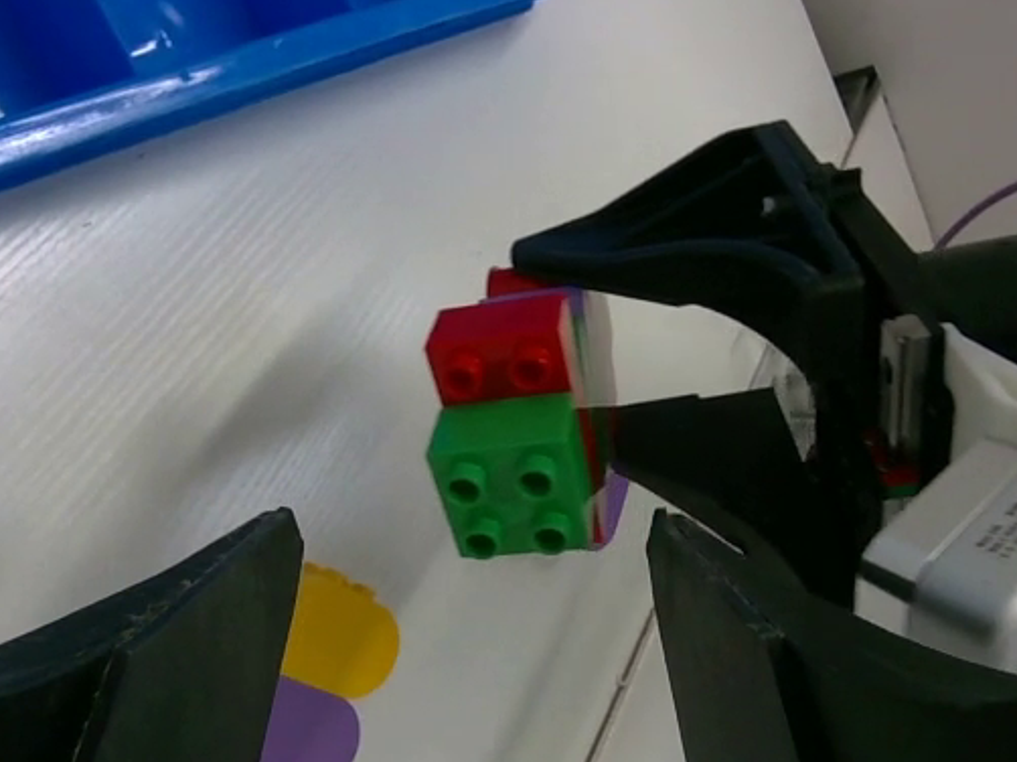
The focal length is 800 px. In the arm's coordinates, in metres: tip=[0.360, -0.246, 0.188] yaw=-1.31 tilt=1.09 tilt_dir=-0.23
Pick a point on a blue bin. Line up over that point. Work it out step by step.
Blue bin: pixel (9, 63)
Spot straight below the gripper: (147, 497)
Error right in the picture ≈ -0.047 m
Error up in the picture ≈ 0.139 m
Picture right, in the arm's axes = (cos(yaw), sin(yaw)) = (cos(-1.31), sin(-1.31)) = (0.258, -0.966)
Picture up, in the arm's axes = (-sin(yaw), cos(yaw)) = (0.966, 0.258)
Move = error right × picture right + error up × picture up = -0.047 × (0.258, -0.966) + 0.139 × (0.966, 0.258) = (0.122, 0.081) m
New position = tip + move = (0.360, -0.246) + (0.122, 0.081) = (0.482, -0.165) m
Length of the move = √(0.122² + 0.081²) = 0.146 m
Already lined up (within 0.02 m)? 0.146 ≥ 0.02, so no
